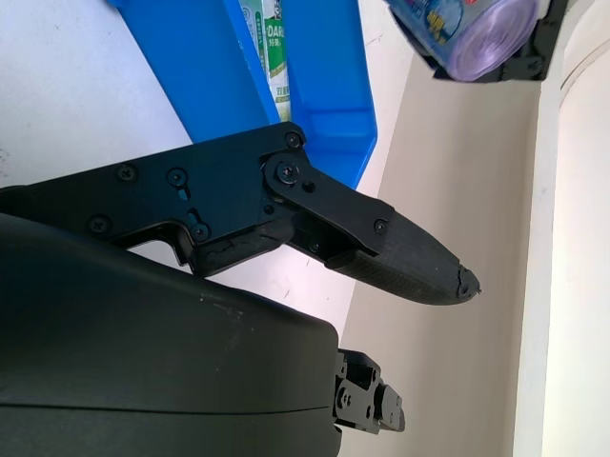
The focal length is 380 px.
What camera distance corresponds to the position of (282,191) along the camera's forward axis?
0.264 ft

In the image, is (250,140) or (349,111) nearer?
(250,140)

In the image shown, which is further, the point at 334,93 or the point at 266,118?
the point at 334,93

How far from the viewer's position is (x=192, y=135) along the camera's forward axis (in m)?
0.206

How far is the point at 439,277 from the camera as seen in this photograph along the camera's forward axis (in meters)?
0.098

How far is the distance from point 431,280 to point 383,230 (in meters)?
0.019

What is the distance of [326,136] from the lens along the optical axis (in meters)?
0.338

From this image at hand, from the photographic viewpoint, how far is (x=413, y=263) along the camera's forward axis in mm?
94

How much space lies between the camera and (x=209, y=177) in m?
0.077

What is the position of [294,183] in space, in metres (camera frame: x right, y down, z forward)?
(-0.004, -0.010, 0.083)

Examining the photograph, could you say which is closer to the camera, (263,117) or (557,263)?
(263,117)

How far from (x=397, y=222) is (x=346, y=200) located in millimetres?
15

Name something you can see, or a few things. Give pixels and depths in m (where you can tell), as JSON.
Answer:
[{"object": "tray", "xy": [324, 105], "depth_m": 0.331}, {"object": "box", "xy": [272, 47]}]

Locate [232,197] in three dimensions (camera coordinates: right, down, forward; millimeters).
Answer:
(-17, -7, 78)

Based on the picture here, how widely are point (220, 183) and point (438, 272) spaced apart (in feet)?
0.195

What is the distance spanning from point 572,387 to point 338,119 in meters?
0.505

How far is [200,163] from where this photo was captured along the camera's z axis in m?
0.077

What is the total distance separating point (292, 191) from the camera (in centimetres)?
8.2
